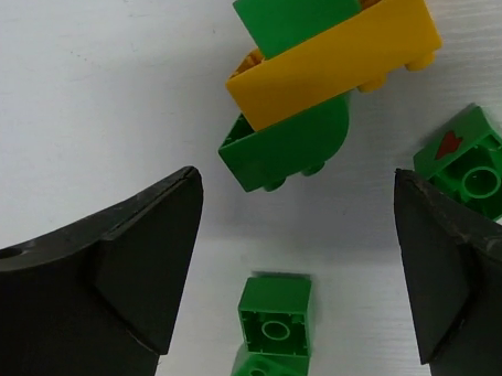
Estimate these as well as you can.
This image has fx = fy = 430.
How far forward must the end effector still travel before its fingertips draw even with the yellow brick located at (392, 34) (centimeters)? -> roughly 1.5 centimeters
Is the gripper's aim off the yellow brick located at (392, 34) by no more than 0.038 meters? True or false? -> false
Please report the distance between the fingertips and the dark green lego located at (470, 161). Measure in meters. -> roughly 0.061 meters
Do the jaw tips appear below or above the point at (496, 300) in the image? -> above
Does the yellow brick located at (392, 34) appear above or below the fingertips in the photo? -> above
